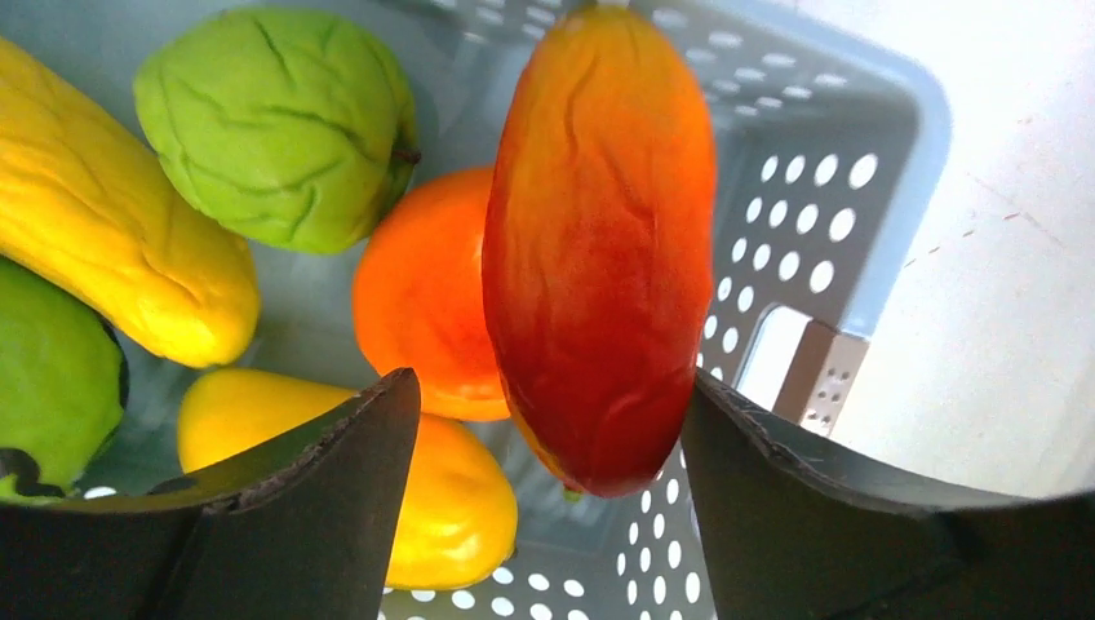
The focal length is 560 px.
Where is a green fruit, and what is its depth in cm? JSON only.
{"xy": [275, 102], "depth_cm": 13.3}
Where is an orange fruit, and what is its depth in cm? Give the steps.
Position in the image: (416, 296)
Endpoints: (418, 187), (433, 413)
Size in the image = √((433 - 418)² + (413 - 187)²) = 226 px
True size ≈ 6.7 cm
Depth = focal length × true size / size in the image = 560 × 6.7 / 226 = 16.6 cm
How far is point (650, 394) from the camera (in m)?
0.10
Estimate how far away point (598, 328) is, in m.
0.10
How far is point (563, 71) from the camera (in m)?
0.10
